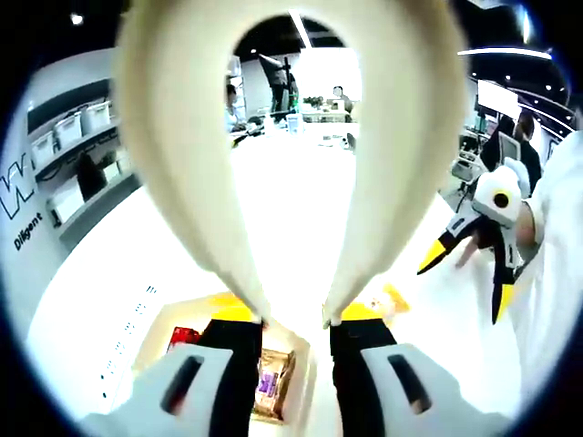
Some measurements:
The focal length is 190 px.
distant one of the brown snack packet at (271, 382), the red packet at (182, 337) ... red packet
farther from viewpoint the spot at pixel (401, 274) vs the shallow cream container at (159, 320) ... spot at pixel (401, 274)
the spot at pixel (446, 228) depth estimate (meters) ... 0.201
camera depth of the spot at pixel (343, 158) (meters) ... 0.661
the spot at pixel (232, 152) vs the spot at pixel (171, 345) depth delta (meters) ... 0.744
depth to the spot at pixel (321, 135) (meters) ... 1.051
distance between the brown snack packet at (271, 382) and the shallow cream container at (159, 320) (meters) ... 0.152
